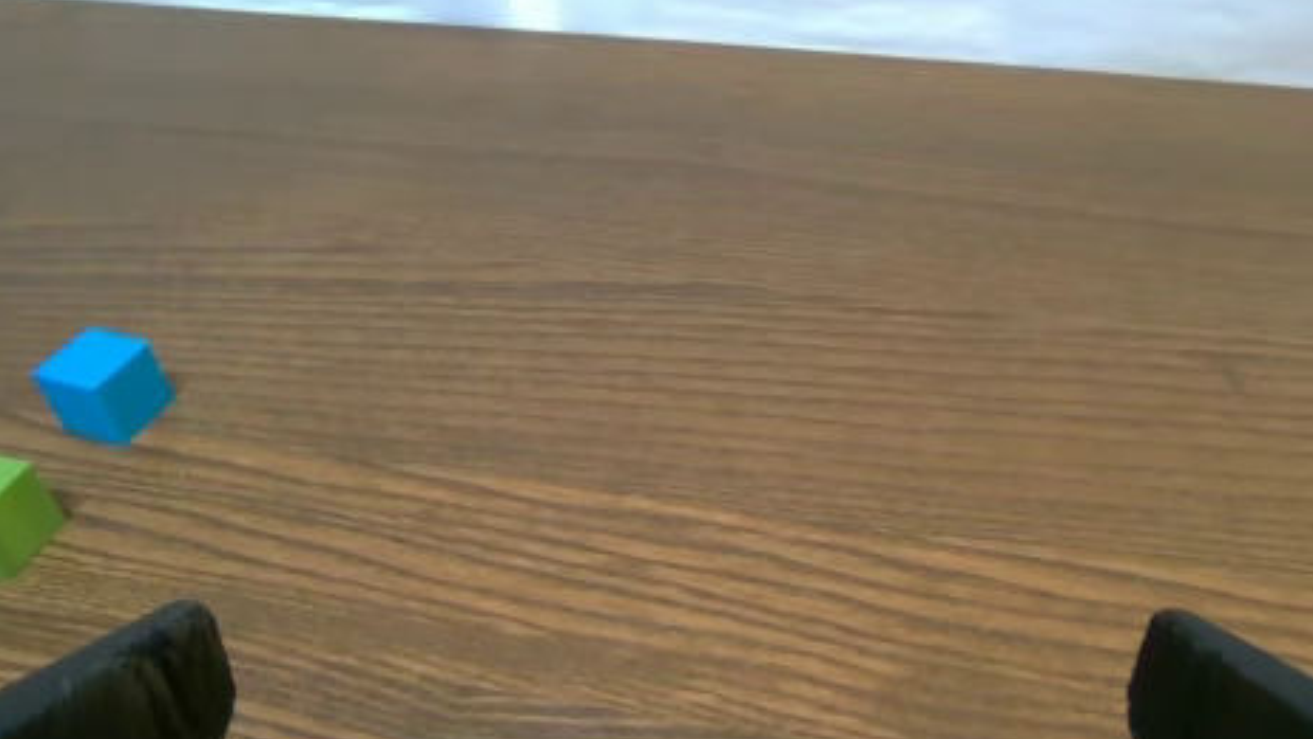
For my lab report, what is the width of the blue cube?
about 3.5 centimetres
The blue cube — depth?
about 30.3 centimetres
